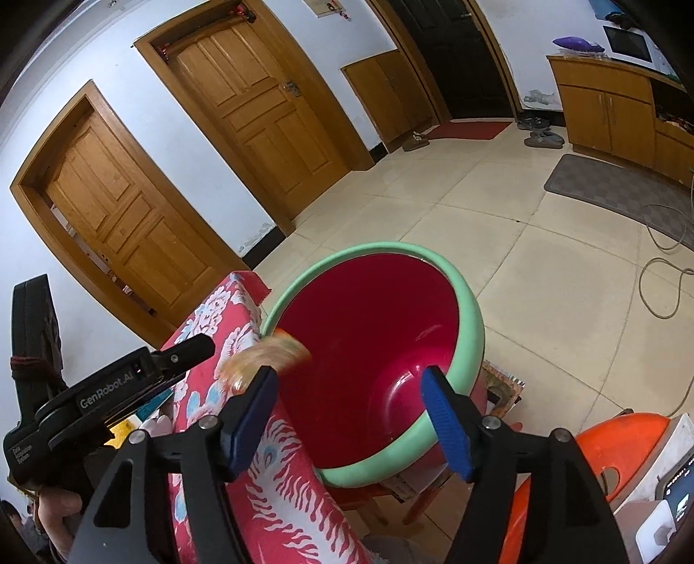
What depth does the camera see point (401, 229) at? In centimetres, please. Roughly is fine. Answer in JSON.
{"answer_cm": 124}
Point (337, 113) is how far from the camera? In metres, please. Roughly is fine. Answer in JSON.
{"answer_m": 1.69}
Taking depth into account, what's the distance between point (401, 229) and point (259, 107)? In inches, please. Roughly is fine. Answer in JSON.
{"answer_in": 60}
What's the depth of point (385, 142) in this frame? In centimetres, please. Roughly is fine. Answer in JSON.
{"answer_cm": 200}
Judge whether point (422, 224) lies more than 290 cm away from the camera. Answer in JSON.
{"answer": false}
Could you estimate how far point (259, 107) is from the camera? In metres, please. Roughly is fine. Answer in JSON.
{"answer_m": 1.57}
